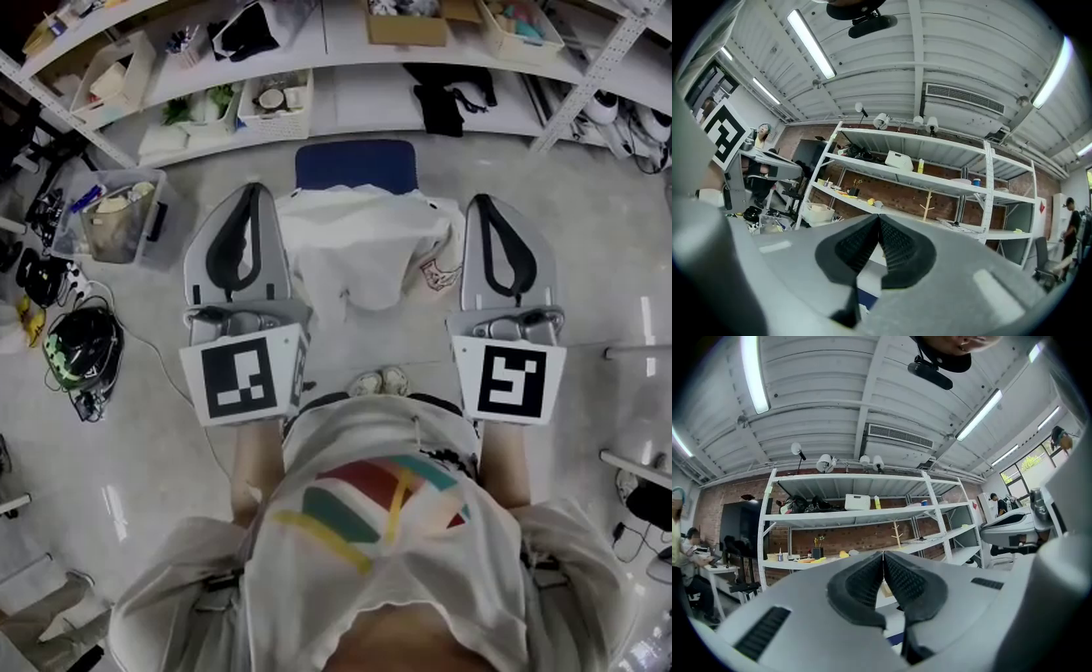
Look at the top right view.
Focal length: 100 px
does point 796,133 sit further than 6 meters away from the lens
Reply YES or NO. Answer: NO
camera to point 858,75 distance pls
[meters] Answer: 1.34
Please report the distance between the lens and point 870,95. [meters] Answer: 1.71
